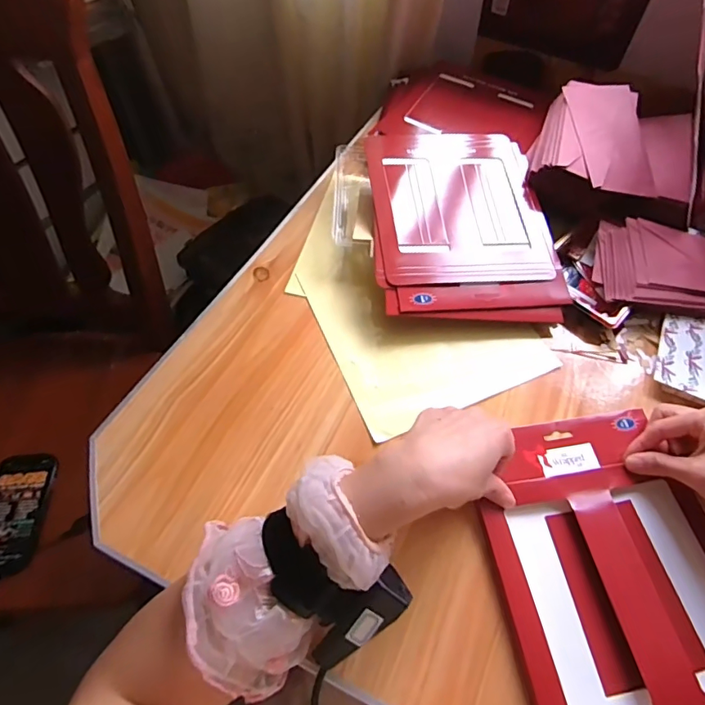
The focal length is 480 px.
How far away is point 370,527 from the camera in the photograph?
12.28 inches

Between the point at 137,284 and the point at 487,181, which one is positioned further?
the point at 137,284

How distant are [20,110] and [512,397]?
686 mm

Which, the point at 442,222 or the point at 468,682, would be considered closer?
the point at 468,682

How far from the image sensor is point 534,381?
1.578ft

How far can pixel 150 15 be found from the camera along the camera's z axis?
0.947 metres

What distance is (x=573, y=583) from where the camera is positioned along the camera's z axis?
0.382 m

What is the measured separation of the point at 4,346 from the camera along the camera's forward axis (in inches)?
33.42

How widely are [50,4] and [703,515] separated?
2.577 ft

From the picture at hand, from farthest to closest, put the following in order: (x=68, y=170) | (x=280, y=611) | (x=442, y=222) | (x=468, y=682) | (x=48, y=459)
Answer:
(x=48, y=459) → (x=68, y=170) → (x=442, y=222) → (x=468, y=682) → (x=280, y=611)

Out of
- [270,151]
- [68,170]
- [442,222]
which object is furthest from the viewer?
[270,151]

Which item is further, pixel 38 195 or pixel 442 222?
pixel 38 195

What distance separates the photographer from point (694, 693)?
329mm

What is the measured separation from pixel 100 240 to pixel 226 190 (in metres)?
0.519

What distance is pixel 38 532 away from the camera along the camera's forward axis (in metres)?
0.708

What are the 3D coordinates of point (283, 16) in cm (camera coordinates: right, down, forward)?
(-11.5, -56.8, 78.7)

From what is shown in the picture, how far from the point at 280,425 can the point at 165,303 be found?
0.460 metres

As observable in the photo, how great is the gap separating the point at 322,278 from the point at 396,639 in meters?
0.348

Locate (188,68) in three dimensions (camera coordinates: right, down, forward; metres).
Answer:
(-0.345, -0.605, 1.013)

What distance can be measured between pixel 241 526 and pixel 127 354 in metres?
0.599

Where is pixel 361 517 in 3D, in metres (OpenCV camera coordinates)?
(0.007, 0.103, 0.312)

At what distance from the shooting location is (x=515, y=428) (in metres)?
0.451

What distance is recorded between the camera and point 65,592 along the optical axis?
2.264 ft
